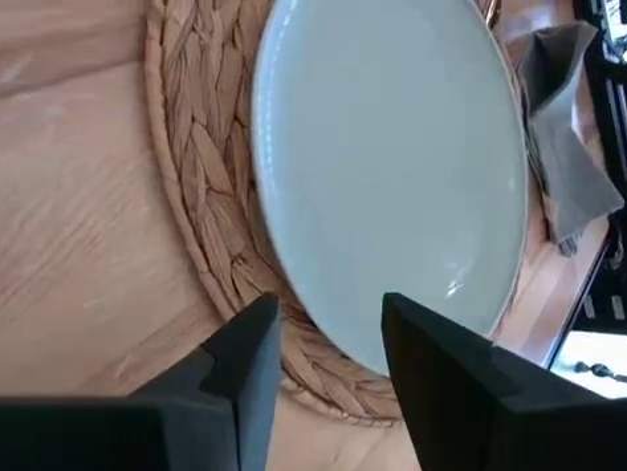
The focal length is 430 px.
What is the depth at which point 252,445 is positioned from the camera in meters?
0.069

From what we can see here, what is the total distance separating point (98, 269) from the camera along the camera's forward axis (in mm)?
165

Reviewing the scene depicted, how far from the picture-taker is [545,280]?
1.577 feet

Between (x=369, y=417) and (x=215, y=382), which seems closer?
(x=215, y=382)

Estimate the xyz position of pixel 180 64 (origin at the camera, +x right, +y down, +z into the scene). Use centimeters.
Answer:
(-5.8, -7.4, 18.4)

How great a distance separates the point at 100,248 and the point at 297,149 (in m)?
0.106

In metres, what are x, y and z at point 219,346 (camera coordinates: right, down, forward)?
(-0.016, 0.019, 0.073)

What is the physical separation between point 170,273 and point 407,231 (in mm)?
157

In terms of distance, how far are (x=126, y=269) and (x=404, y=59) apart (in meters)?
0.224

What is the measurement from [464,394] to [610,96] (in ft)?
2.366

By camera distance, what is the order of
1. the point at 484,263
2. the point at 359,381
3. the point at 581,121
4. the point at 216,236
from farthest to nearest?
the point at 581,121, the point at 484,263, the point at 359,381, the point at 216,236

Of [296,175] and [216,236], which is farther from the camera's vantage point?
[296,175]

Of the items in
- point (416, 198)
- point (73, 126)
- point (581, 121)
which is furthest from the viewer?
point (581, 121)

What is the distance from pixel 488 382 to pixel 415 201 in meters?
0.233

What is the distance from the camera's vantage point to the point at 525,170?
35.4cm

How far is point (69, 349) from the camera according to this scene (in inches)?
6.16

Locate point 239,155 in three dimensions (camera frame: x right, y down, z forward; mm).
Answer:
(-35, -37, 200)

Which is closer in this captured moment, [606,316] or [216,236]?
[216,236]

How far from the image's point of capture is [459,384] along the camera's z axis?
6.9 centimetres

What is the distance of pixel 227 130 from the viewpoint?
0.645 feet

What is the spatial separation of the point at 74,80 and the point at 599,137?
716 millimetres

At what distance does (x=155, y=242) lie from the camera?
0.595ft

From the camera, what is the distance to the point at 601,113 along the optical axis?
2.089ft
